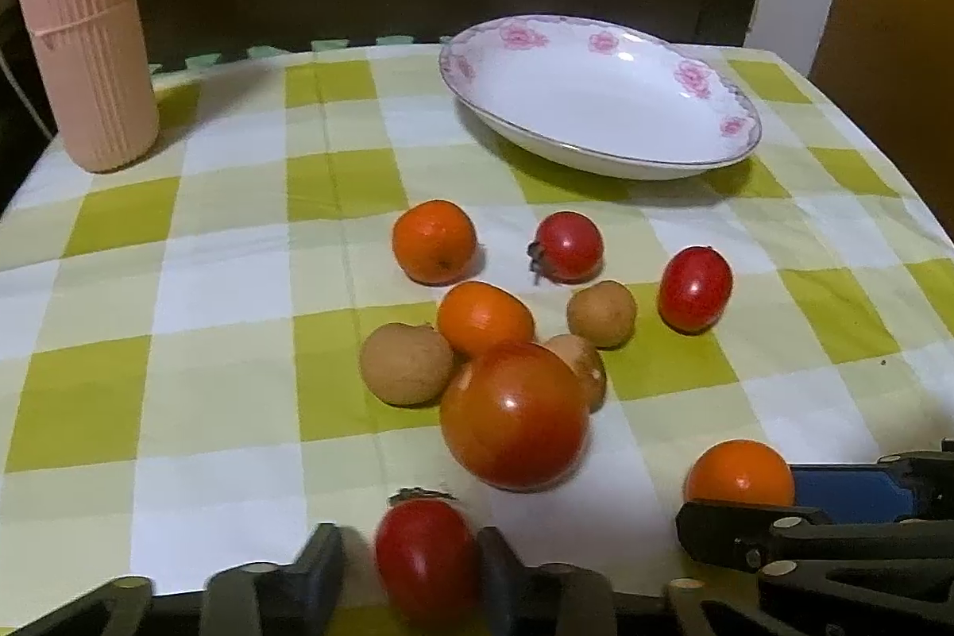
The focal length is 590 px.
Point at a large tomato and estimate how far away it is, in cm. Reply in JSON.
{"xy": [513, 413], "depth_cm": 15.7}
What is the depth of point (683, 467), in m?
0.189
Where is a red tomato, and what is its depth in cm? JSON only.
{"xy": [693, 291], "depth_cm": 20.8}
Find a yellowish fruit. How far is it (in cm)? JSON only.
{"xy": [407, 363], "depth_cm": 18.5}
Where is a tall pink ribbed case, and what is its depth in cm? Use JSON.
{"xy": [94, 76], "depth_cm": 23.0}
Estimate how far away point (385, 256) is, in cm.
24.1
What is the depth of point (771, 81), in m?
0.352
